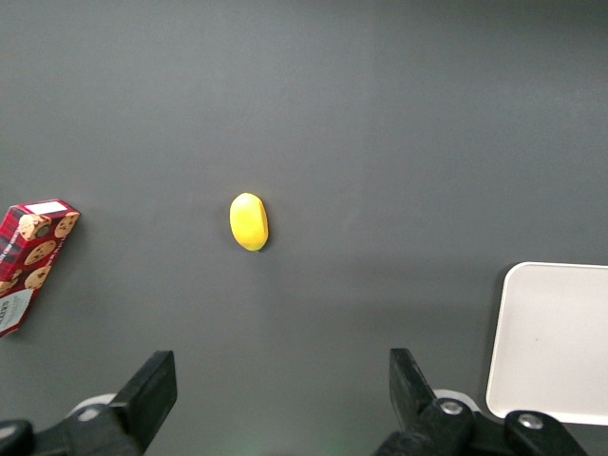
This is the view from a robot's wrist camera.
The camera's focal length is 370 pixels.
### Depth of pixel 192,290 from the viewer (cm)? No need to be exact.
59

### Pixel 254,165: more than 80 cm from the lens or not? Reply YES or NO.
NO

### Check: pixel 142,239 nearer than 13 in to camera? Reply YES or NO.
NO

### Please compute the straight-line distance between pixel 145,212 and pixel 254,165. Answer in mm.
185

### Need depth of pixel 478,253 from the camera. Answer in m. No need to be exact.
0.56

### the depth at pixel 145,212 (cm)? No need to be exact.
57

